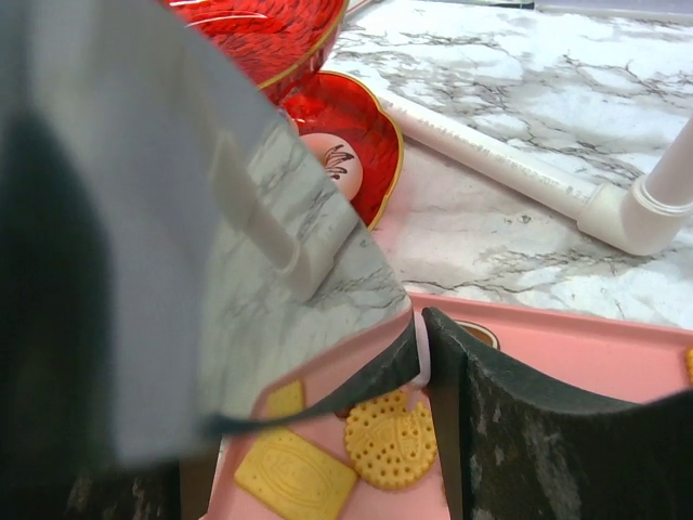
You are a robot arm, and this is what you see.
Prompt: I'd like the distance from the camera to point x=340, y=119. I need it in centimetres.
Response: 35.6 cm

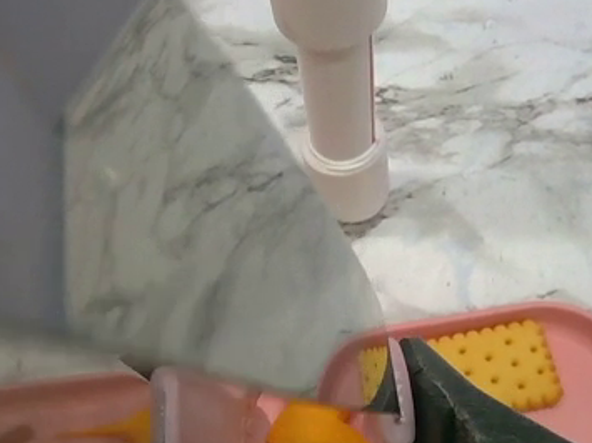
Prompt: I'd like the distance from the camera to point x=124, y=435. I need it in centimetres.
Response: 9.0 cm

